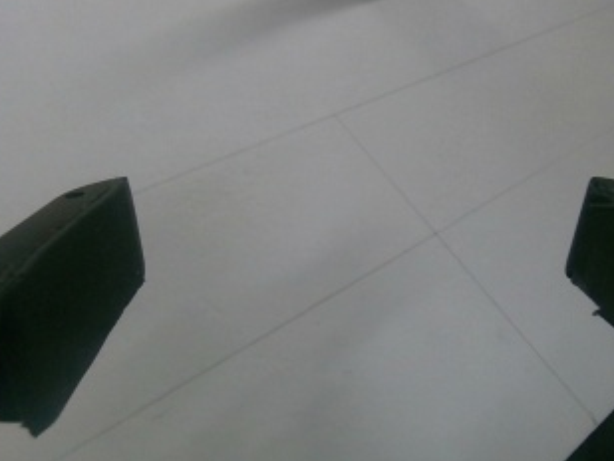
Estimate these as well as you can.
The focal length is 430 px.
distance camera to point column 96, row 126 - 230 mm
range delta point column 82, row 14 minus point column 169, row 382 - 103 mm
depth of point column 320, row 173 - 230 mm
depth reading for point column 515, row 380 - 183 mm
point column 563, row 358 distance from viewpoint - 190 mm
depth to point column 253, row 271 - 197 mm
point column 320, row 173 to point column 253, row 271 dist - 66 mm
